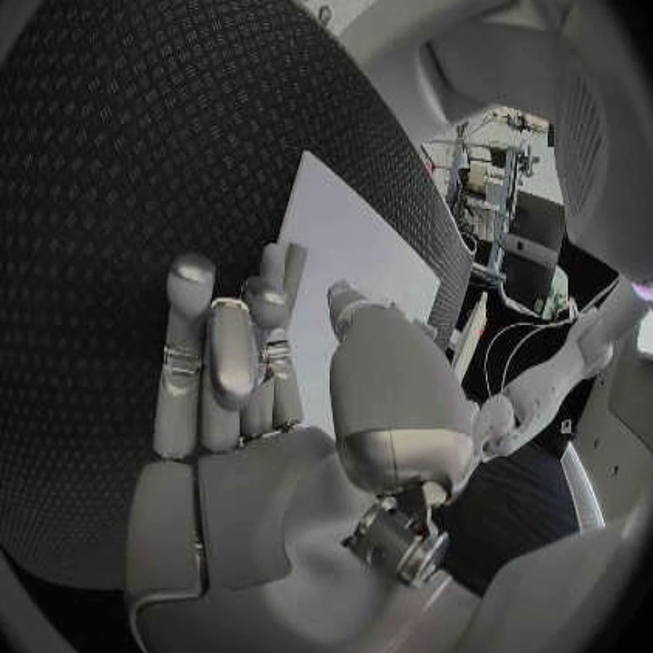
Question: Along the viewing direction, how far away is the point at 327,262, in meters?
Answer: 0.180 meters

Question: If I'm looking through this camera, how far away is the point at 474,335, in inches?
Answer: 56.8 inches

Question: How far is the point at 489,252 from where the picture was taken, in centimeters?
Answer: 162.1 centimeters

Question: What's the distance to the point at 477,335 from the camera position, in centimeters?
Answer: 158.0 centimeters

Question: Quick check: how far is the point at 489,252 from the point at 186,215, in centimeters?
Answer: 231.0 centimeters

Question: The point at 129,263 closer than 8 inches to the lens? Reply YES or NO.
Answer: YES

